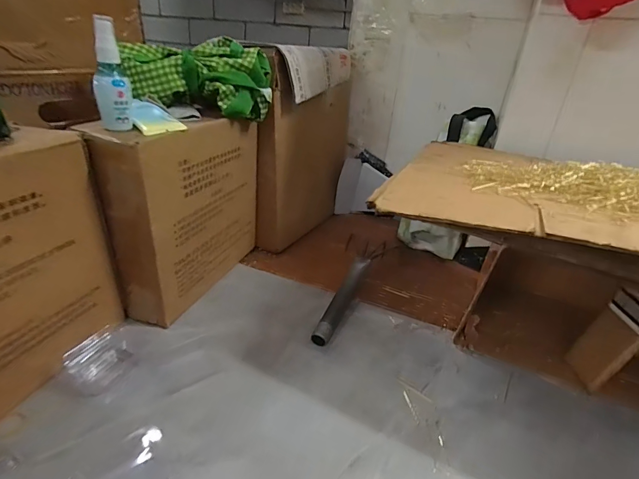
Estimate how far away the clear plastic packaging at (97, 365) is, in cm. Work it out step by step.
Opposite edges: (58, 380), (123, 334)
Real size ≈ 9.7 cm
Size in pixels = √((123 − 58)² + (380 − 334)²) = 80 px
Focal length ≈ 370 px
Distance from the camera = focal length × real size ÷ size in pixels = 370 × 9.7 ÷ 80 = 44.9 cm
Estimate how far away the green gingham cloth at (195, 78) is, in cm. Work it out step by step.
Opposite edges: (121, 59), (271, 85)
Real size ≈ 23.3 cm
Size in pixels = √((271 − 121)² + (85 − 59)²) = 152 px
Distance from the camera = focal length × real size ÷ size in pixels = 370 × 23.3 ÷ 152 = 56.7 cm
